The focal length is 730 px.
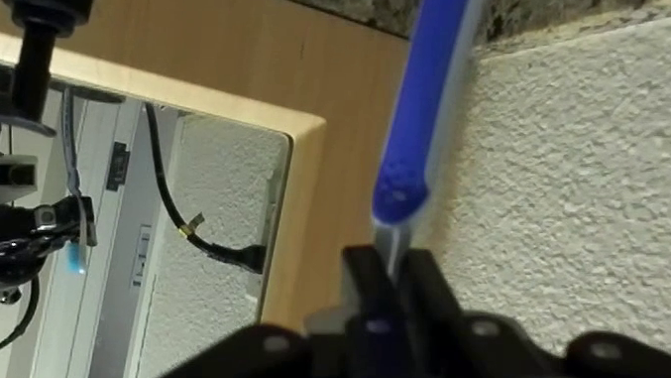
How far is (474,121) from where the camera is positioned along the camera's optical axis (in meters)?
0.427

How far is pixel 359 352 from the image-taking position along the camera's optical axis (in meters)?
0.118

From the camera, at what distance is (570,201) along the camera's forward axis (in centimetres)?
35.5

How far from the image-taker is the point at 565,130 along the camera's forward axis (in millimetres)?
366

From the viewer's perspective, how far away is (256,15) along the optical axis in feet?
1.194

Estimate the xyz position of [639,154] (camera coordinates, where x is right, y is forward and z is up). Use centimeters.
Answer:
(13.0, 32.7, 1.5)

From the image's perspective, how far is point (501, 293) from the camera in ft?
1.255

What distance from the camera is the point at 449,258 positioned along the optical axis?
0.422 metres

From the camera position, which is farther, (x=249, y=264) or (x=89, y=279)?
(x=89, y=279)

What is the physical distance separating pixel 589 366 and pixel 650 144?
0.227m

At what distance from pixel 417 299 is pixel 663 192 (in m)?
0.204

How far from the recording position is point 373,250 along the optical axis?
0.540 ft

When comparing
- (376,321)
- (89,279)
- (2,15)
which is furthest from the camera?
(89,279)

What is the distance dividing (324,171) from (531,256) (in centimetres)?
11.1

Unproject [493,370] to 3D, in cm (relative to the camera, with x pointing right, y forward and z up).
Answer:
(2.4, 11.6, -2.8)

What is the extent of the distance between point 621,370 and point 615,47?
264mm

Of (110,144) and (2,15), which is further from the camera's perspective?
(110,144)
